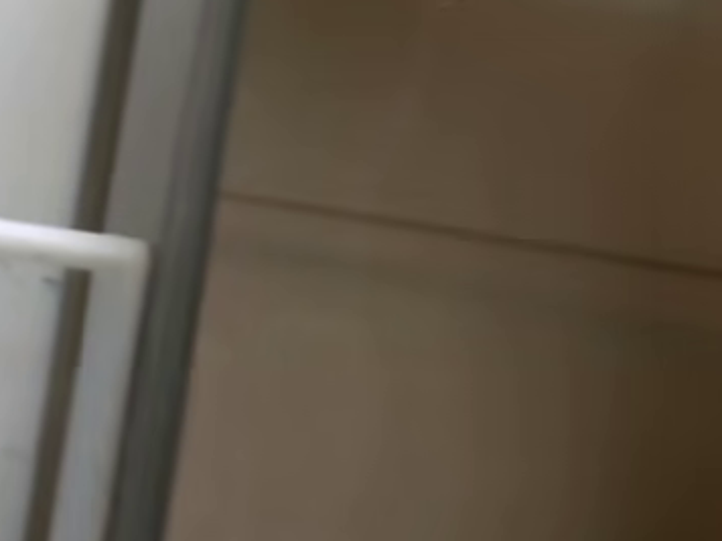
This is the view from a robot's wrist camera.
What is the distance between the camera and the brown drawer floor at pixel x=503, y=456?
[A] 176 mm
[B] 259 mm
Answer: B
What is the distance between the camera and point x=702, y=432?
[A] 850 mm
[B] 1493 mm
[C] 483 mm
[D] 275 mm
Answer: D
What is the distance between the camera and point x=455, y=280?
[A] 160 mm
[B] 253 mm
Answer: B
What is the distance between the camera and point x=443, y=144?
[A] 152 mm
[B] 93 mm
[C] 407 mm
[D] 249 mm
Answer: D
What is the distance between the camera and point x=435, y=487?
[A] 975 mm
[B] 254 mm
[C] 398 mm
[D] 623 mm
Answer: B
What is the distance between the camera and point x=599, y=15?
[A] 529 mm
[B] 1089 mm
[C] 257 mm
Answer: C
